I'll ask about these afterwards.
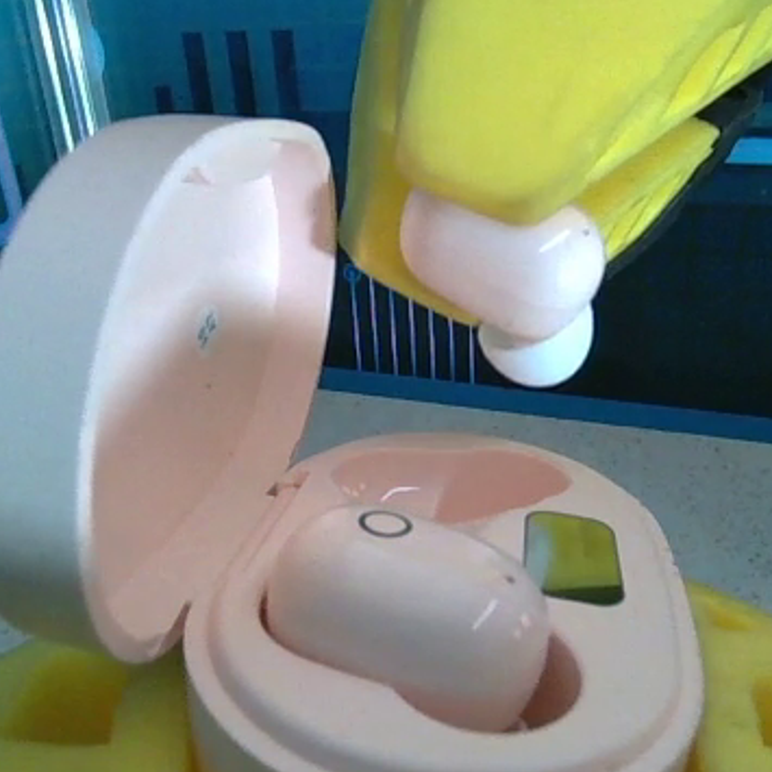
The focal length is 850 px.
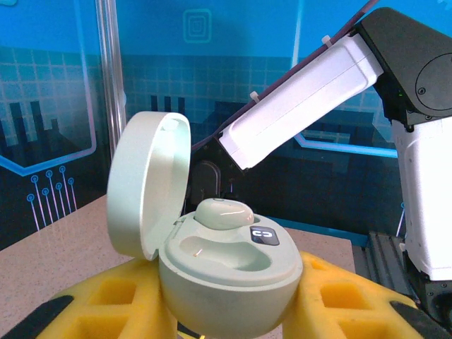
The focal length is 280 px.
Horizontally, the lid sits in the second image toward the left.
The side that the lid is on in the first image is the left.
